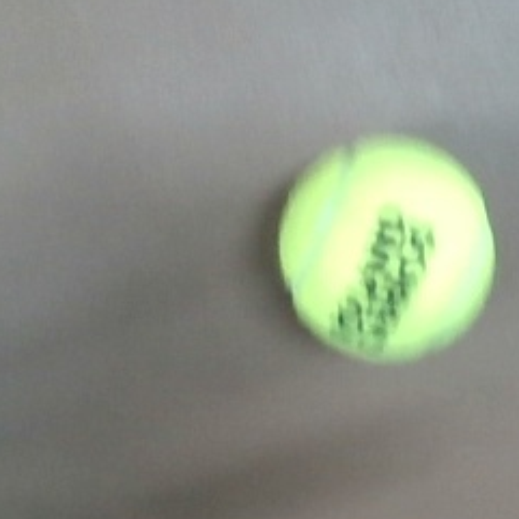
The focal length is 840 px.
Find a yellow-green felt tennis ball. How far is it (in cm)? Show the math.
Position in the image: (388, 244)
Edge pixels: (387, 136), (387, 360)
Size in the image = 360 - 136 = 224 px
Physical size ~ 6.9 cm
Distance = focal length * physical size / size in the image = 840 * 6.9 / 224 = 25.9 cm
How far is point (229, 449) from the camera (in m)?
0.311
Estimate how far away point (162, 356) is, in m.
0.301
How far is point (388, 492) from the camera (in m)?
0.321
